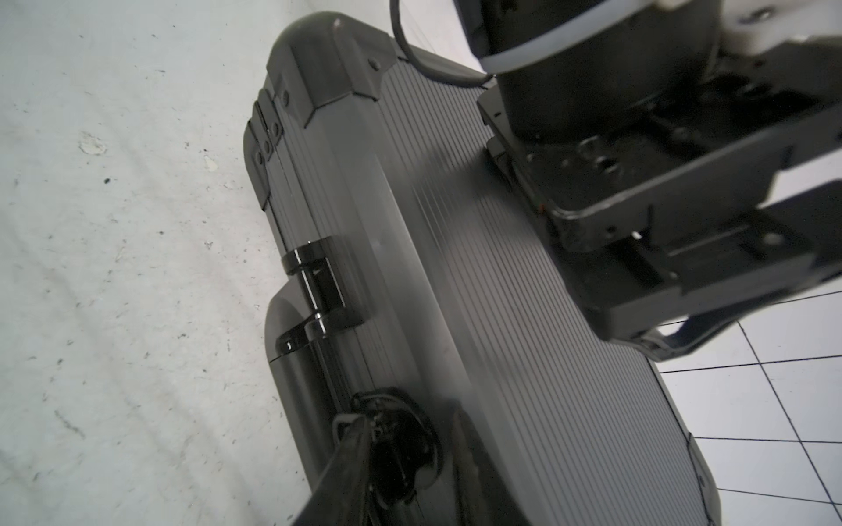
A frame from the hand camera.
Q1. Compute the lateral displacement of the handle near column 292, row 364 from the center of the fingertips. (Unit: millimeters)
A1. Roughly 57 millimeters to the left.

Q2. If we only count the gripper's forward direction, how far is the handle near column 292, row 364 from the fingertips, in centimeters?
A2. The handle near column 292, row 364: 3.4 centimeters.

